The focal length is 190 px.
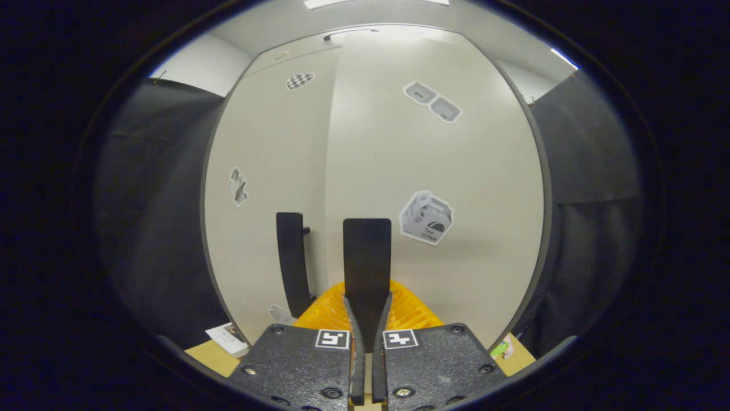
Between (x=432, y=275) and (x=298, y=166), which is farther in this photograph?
(x=298, y=166)

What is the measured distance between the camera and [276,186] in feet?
0.67

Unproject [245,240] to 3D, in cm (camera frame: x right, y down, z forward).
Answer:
(-16.8, 4.8, 21.1)

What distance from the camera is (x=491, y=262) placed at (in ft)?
0.51

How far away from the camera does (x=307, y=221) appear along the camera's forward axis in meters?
0.20

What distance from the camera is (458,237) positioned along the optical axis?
0.16 meters

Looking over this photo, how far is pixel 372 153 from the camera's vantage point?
0.16 m

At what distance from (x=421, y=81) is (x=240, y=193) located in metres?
0.28

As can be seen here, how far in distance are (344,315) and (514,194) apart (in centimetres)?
20.2

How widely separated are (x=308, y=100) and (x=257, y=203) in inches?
6.81

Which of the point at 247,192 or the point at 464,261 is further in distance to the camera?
the point at 247,192

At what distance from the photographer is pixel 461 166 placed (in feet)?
0.51

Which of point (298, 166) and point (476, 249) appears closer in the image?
point (476, 249)

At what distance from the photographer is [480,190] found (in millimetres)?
155

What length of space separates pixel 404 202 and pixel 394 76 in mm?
167

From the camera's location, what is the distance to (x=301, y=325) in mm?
73

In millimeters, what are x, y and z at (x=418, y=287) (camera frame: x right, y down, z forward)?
(52, 87, 161)

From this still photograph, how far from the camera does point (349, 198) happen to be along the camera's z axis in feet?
0.54

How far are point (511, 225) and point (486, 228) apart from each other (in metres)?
0.04

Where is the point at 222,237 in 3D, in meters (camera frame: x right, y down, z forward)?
(-0.225, 0.048, 0.217)

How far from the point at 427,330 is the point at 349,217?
0.405ft
